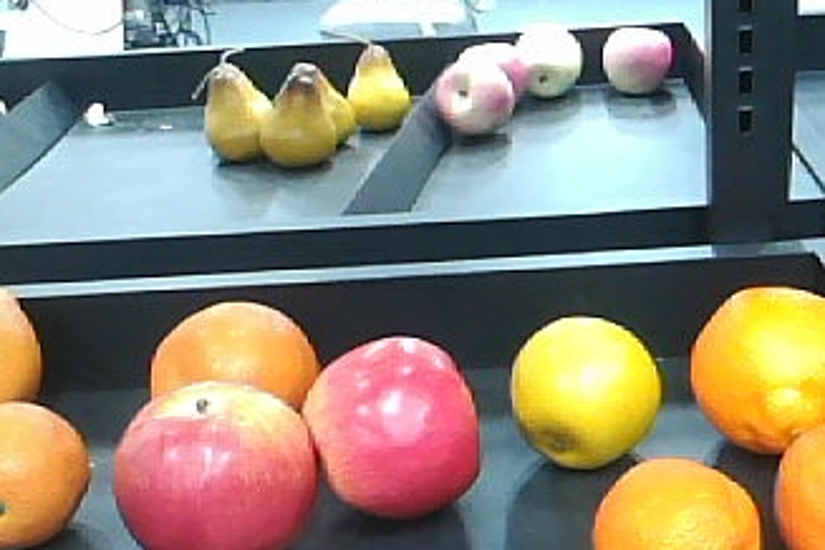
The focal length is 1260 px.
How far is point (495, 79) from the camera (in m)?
1.312
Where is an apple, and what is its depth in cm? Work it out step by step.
Pixel: (213, 457)
Edge pixels: (114, 479), (316, 479)
Span in the image = 316 - 114 = 202 px
True span ≈ 9.2 cm
Distance = focal length × true span / span in the image = 1260 × 9.2 / 202 = 57.4 cm
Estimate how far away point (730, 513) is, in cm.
54.3
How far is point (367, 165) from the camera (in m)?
1.263
